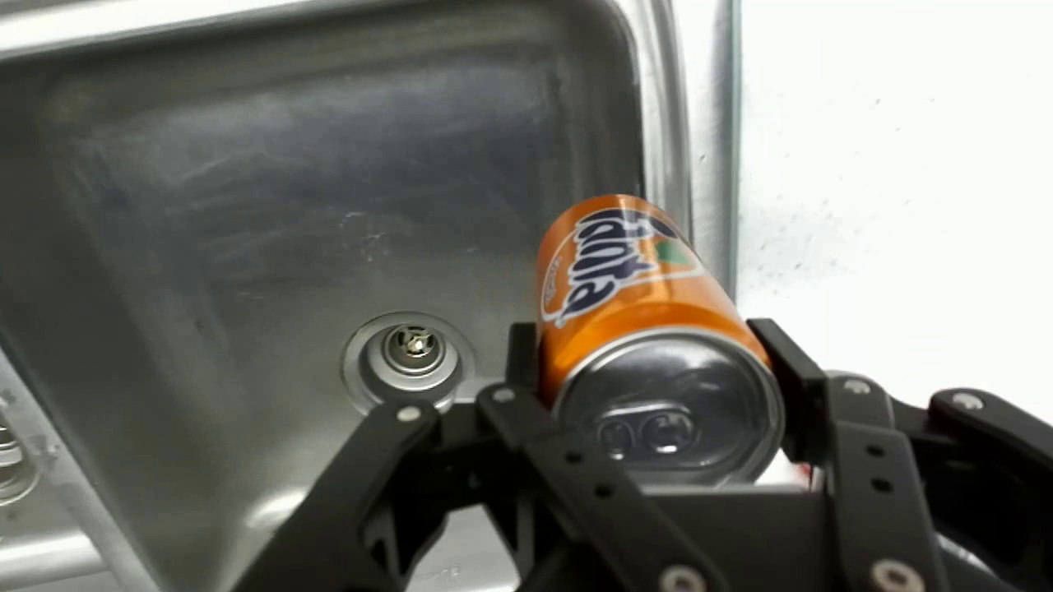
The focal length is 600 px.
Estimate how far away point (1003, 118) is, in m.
0.326
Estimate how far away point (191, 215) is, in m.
0.430
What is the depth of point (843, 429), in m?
0.104
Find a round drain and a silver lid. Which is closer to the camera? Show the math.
Round drain: pixel (407, 354), depth ≈ 53.1 cm
Silver lid: pixel (670, 395), depth ≈ 13.4 cm
Depths: 13.4 < 53.1
Closer to the camera: silver lid
